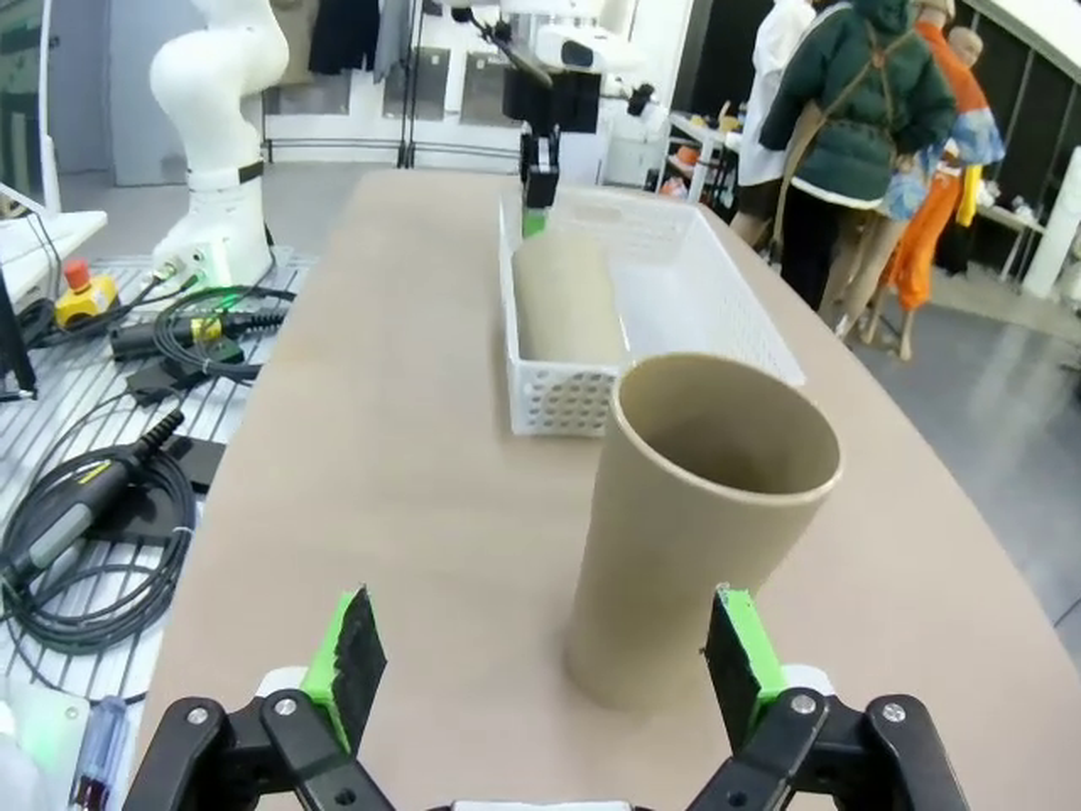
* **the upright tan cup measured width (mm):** 72
